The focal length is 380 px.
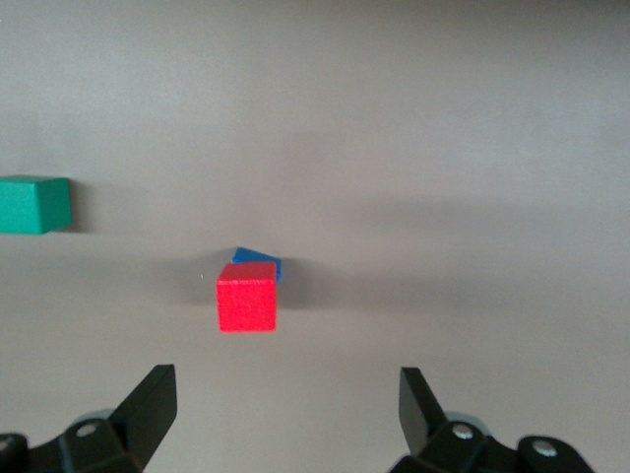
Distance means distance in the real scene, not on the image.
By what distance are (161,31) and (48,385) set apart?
0.409 meters

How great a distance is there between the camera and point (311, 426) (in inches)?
18.47

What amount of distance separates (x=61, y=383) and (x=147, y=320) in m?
0.130

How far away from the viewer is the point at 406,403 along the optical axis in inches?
5.46

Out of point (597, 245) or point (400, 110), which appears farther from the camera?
point (597, 245)

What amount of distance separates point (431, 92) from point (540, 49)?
118 millimetres

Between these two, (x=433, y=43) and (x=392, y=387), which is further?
(x=392, y=387)

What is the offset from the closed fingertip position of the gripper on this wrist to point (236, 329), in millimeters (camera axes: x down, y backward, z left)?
(21, -173, 61)

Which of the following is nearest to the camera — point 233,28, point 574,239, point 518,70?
point 233,28

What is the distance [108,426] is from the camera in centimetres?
10.8

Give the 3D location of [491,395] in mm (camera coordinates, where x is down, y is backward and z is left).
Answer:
(198, -474, -219)

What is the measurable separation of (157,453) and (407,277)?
37.4cm

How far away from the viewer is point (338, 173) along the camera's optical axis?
15.72 inches

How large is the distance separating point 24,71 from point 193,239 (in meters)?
0.222

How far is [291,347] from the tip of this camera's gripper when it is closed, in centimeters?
28.7

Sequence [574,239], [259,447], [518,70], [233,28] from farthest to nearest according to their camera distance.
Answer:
[259,447]
[574,239]
[518,70]
[233,28]

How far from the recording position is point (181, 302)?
422 millimetres

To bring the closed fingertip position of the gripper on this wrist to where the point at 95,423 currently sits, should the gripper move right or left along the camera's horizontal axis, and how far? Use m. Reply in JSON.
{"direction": "left", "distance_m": 0.053}

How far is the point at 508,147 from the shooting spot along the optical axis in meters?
0.403

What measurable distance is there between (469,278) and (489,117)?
176 mm

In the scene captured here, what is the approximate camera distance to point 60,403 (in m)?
0.442

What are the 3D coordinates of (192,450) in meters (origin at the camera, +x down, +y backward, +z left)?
(0.263, -0.467, 0.155)

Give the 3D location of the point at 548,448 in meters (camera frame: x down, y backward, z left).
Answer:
(0.053, -0.095, -0.058)

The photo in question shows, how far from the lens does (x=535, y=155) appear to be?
407 millimetres

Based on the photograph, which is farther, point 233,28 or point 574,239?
point 574,239

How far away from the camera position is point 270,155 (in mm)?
391

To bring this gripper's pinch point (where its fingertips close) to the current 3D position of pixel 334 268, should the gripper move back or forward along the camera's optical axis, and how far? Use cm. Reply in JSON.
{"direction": "forward", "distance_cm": 25.9}
